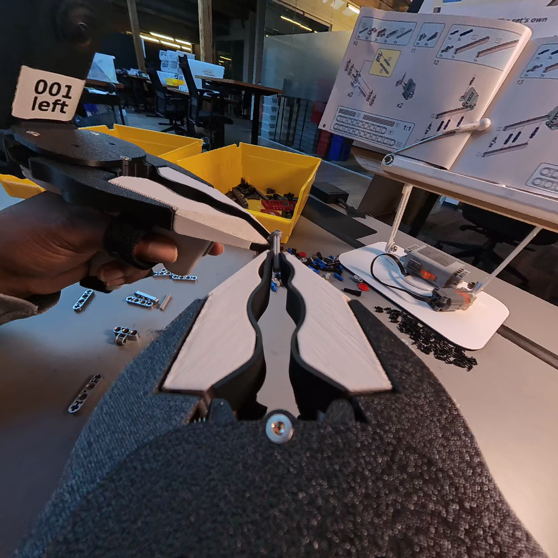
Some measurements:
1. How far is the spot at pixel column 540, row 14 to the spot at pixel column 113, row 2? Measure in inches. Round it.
306 inches
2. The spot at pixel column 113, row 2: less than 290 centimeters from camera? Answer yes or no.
no
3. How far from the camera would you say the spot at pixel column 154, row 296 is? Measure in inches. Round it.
11 inches
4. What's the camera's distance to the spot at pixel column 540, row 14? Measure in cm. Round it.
22 centimeters
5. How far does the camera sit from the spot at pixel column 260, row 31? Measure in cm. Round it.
487 centimeters
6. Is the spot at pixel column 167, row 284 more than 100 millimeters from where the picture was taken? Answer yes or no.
yes
